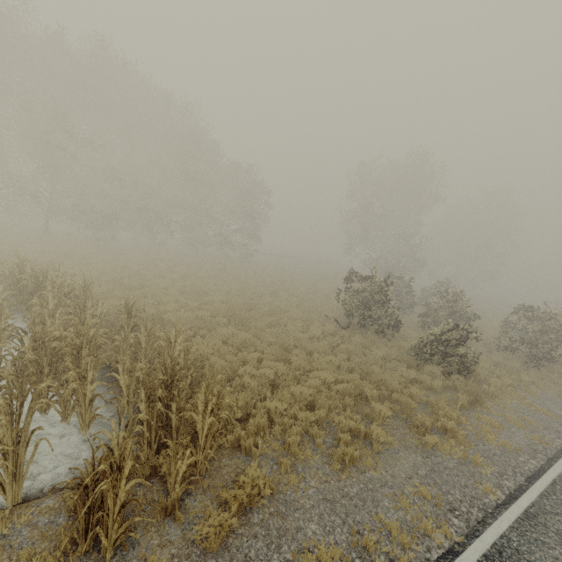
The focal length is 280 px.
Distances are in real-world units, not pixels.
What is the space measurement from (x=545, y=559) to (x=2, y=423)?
9193 mm

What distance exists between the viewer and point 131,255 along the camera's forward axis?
81.2ft

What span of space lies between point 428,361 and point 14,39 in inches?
1295

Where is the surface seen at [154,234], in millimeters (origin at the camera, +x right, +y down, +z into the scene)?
(-12425, -4600, 27516)

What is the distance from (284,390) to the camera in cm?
812

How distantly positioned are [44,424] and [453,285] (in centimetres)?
2930

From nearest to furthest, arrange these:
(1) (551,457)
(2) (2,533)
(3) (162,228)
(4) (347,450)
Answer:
(2) (2,533) → (4) (347,450) → (1) (551,457) → (3) (162,228)

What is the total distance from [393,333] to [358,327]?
74.7 inches

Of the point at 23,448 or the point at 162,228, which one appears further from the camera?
the point at 162,228

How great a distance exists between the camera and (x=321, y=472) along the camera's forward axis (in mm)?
5824

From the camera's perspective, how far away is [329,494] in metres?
5.35

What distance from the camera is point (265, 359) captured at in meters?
10.3

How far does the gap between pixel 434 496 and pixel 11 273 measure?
1460cm

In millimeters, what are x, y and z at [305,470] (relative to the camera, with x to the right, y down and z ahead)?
(499, 3912, 5809)

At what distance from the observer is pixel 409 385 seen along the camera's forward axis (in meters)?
10.8

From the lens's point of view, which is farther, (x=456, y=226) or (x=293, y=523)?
(x=456, y=226)

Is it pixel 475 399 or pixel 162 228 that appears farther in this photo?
pixel 162 228

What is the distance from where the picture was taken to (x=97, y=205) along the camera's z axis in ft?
89.1

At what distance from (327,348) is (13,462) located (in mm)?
9871

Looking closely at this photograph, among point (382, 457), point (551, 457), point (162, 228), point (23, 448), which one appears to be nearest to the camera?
point (23, 448)

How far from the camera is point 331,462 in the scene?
6.16m
